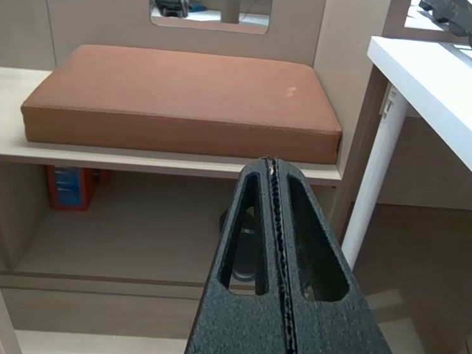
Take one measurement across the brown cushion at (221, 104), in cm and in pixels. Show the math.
Actual size ~ 67.9 cm
Edge pixels: (34, 90), (333, 113)
Size in pixels = sqrt((333 - 34)**2 + (113 - 90)**2) = 300 px
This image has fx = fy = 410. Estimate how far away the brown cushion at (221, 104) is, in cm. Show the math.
Depth = focal length * actual size / size in pixels = 410 * 67.9 / 300 = 92.8 cm
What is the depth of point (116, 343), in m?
1.008
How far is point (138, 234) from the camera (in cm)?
122.1
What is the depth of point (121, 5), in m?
1.155
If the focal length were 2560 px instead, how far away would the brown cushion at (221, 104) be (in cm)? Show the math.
Depth = focal length * actual size / size in pixels = 2560 * 67.9 / 300 = 579.4 cm
